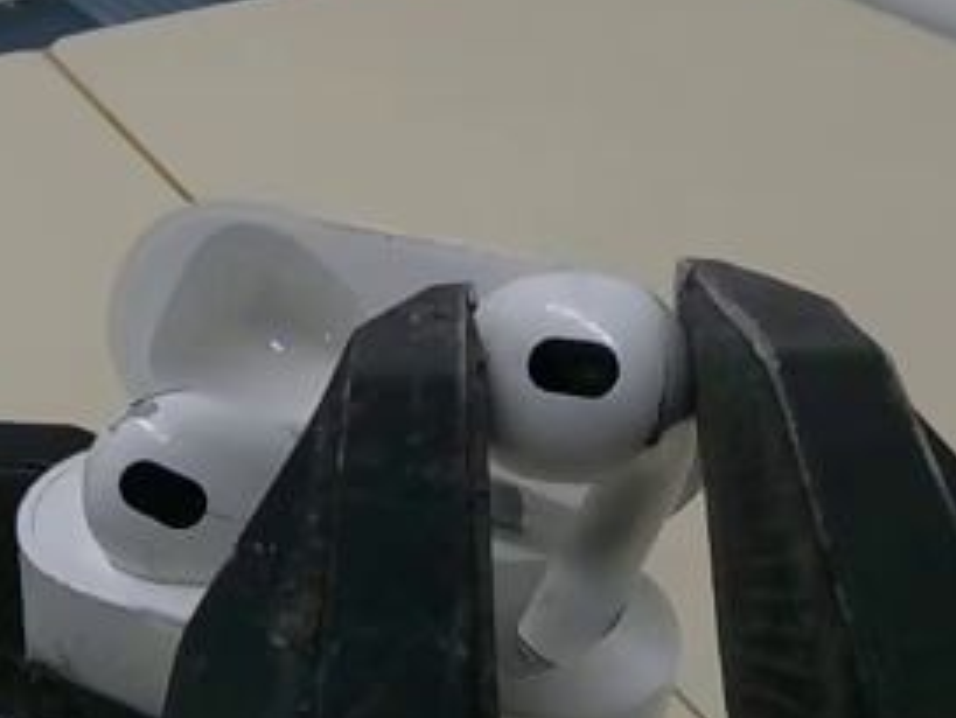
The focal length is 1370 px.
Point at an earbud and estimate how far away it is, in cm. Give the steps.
Location: (176, 478)
Opposite edges: (120, 568), (221, 400)
Span in pixels = sqrt((221 - 120)^2 + (568 - 400)^2) = 196 px
Real span ≈ 1.5 cm
Depth = focal length * real span / span in pixels = 1370 * 1.5 / 196 = 10.5 cm
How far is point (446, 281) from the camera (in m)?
0.104
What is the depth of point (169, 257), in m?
0.117
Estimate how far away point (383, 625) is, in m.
0.063
